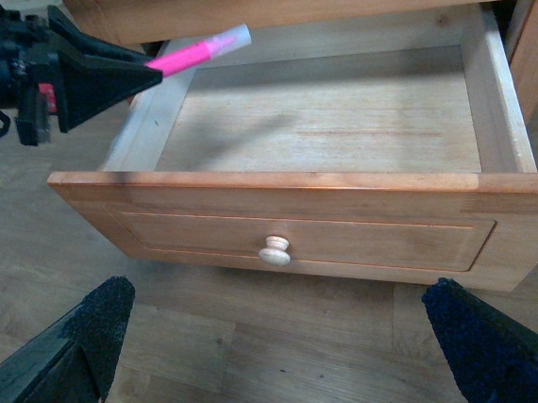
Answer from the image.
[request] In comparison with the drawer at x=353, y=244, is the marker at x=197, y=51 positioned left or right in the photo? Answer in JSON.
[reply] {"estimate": "left"}
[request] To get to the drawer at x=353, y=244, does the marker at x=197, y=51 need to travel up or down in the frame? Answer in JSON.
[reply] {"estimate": "down"}
